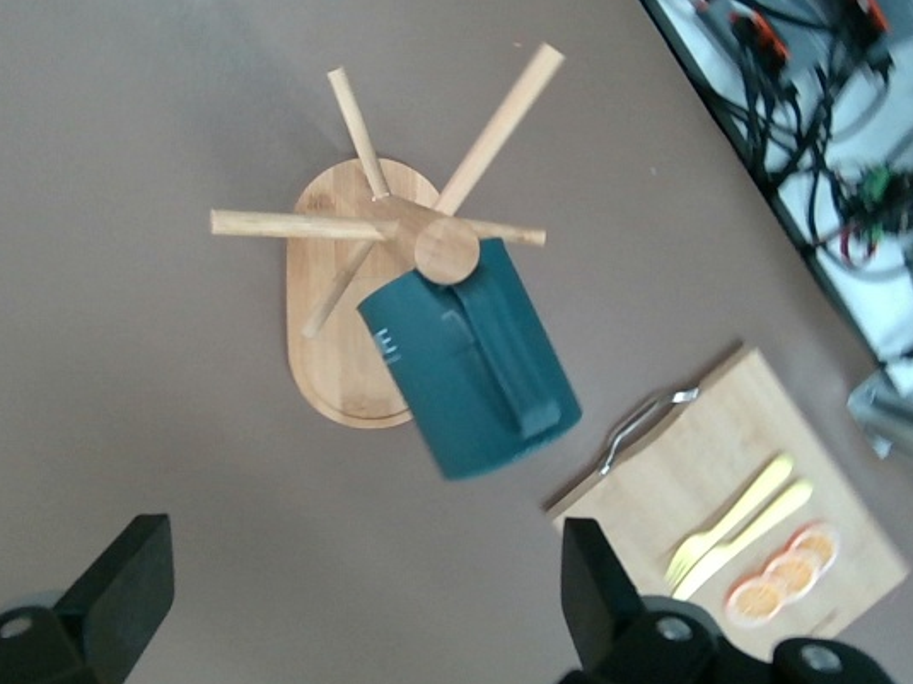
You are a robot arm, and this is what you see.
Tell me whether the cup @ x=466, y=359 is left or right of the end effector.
right

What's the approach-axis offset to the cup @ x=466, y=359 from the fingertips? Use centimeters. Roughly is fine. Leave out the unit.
12

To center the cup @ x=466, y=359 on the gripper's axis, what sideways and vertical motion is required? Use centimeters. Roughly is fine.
right: 3 and up: 3

